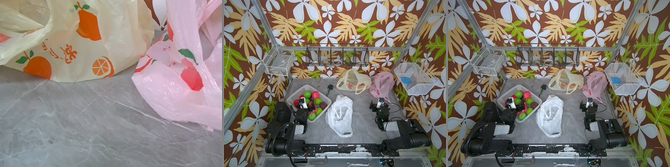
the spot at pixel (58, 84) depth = 32.6cm
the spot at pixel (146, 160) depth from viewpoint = 20.8cm
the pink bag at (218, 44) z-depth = 27.5cm
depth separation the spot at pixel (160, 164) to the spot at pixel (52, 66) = 11.0cm
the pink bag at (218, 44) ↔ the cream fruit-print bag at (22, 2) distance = 39.8cm
